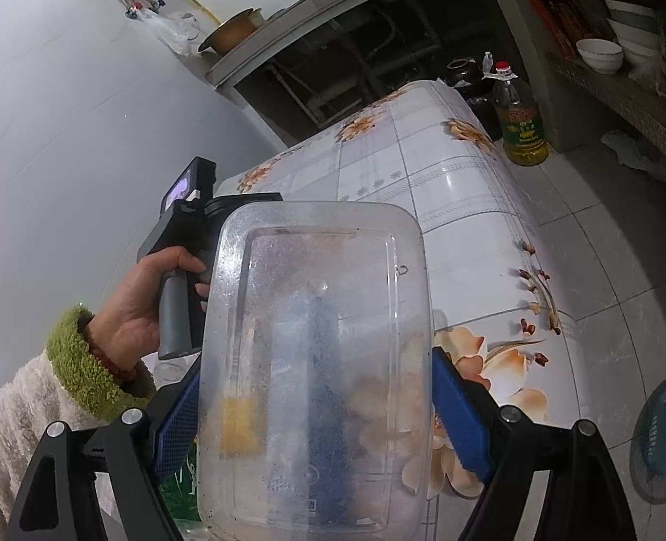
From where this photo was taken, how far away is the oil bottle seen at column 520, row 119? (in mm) approx. 698 mm
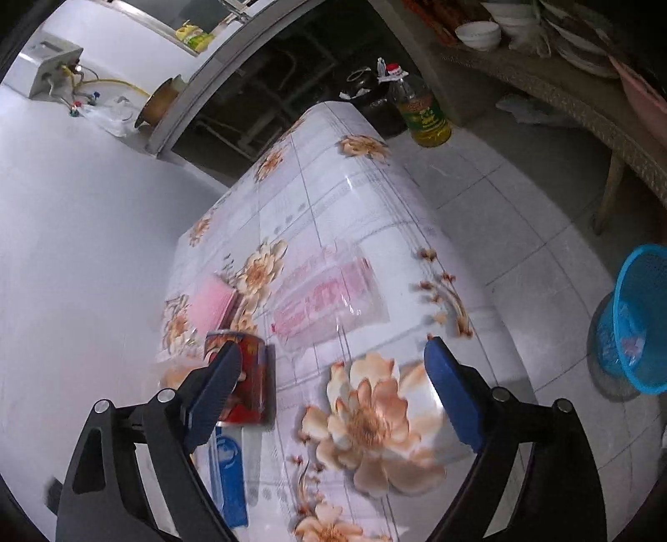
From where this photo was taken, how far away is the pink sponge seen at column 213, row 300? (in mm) approx. 334 mm
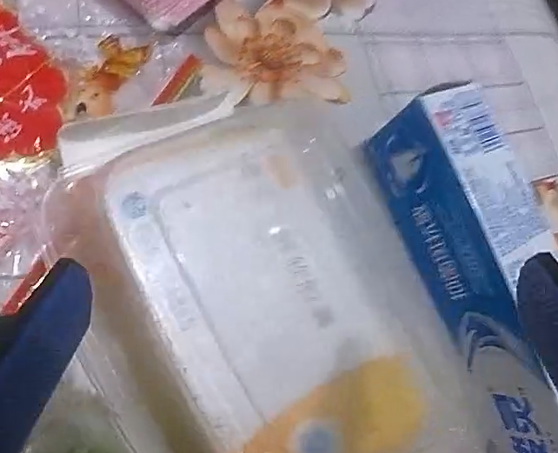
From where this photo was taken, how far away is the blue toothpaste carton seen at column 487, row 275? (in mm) approx. 188 mm
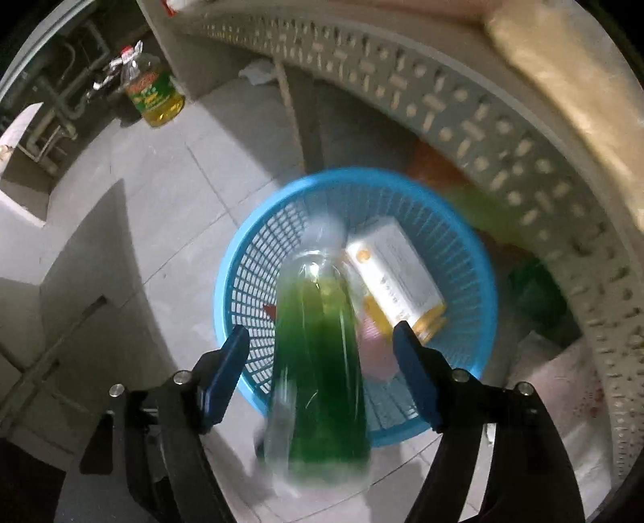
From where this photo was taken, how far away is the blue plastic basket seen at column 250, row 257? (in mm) approx. 232 mm
